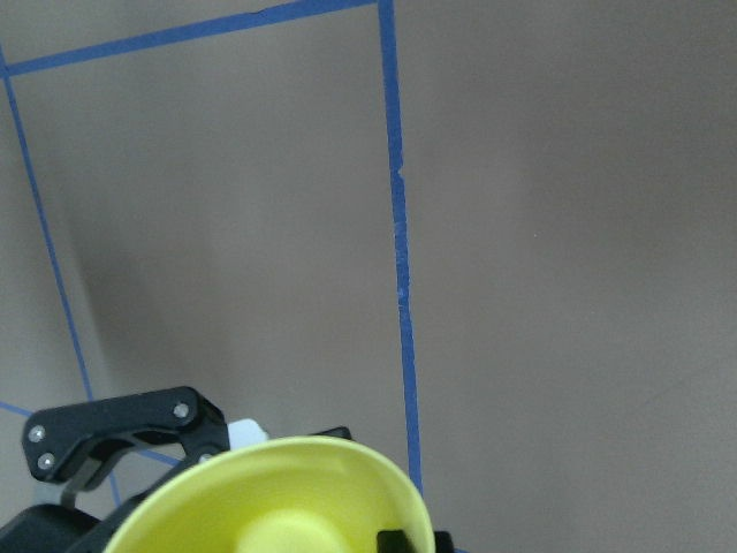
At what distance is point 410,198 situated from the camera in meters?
0.34

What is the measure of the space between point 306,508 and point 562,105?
23.4cm

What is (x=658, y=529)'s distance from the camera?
1.074 ft

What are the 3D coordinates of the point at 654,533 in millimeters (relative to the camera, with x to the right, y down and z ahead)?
(178, 162, 329)

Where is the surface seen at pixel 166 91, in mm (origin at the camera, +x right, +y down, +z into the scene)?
(-156, -141, 408)

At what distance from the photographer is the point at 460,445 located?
379 millimetres

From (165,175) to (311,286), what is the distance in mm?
158

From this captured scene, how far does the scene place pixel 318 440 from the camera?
0.477 feet

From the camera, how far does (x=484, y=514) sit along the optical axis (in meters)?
0.39

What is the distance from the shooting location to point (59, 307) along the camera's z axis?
1.875ft

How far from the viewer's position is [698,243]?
10.66 inches

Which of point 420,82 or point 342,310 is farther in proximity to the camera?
point 342,310

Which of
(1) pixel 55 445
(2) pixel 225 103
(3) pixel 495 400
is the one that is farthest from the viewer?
(2) pixel 225 103

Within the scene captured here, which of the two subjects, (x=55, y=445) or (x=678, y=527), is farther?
(x=678, y=527)

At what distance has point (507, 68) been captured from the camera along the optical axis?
28.8 centimetres

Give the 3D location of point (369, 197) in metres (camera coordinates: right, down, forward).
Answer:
(0.000, -0.051, 0.352)

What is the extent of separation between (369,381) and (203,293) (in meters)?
0.17

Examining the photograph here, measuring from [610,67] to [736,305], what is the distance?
0.451 feet

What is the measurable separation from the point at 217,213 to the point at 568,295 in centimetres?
26.8

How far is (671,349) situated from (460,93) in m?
0.18

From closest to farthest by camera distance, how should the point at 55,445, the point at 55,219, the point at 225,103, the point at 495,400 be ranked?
the point at 55,445, the point at 495,400, the point at 225,103, the point at 55,219

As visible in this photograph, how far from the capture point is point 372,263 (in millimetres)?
367
